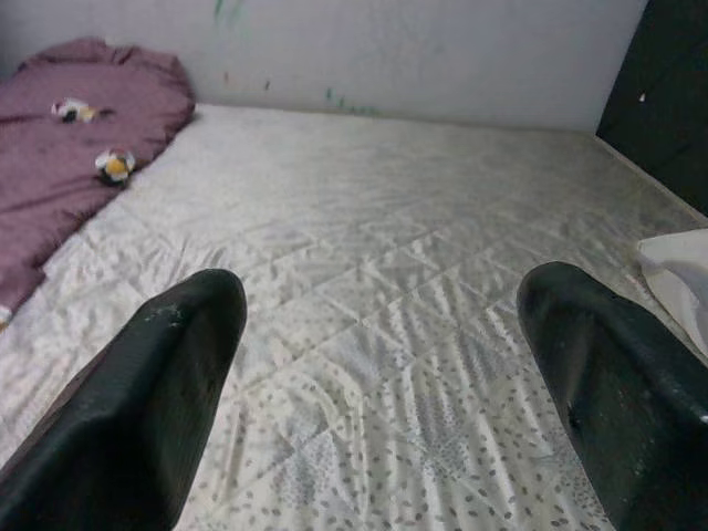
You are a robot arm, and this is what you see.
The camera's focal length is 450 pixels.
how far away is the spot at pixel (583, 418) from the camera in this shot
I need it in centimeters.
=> That's 7.8 centimeters.
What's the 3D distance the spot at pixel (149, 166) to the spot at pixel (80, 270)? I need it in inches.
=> About 14.7 inches.
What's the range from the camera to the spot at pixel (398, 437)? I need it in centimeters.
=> Maybe 48.2 centimeters.
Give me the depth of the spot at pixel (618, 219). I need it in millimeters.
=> Close to 957 millimeters.
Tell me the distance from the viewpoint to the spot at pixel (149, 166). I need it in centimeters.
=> It's about 97.5 centimeters away.
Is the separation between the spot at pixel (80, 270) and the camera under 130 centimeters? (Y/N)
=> Y
